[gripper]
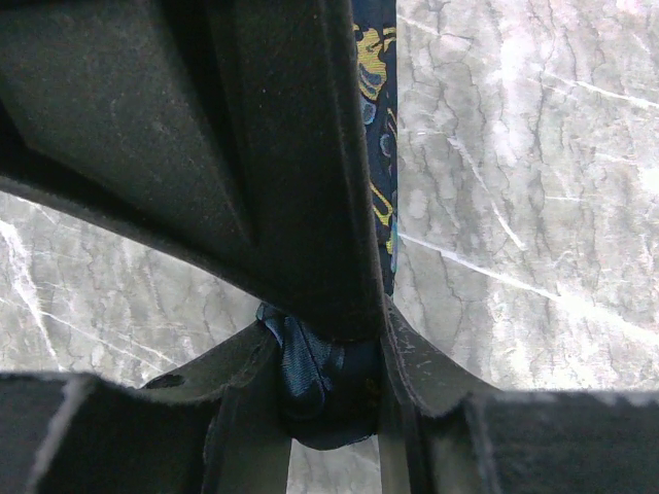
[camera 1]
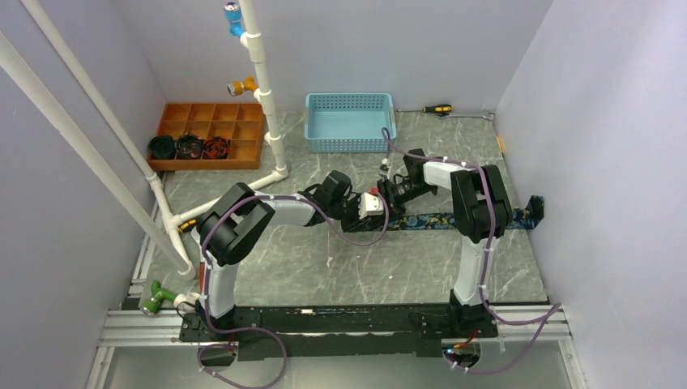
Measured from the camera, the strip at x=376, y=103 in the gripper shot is 14.9 centimetres away.
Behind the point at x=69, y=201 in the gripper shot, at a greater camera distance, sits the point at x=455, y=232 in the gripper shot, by 7.8 centimetres.
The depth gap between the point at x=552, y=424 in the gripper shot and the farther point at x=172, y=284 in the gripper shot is 13.3 centimetres.
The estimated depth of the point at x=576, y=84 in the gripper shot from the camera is 15.3 centimetres.
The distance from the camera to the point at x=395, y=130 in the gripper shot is 15.4 centimetres.
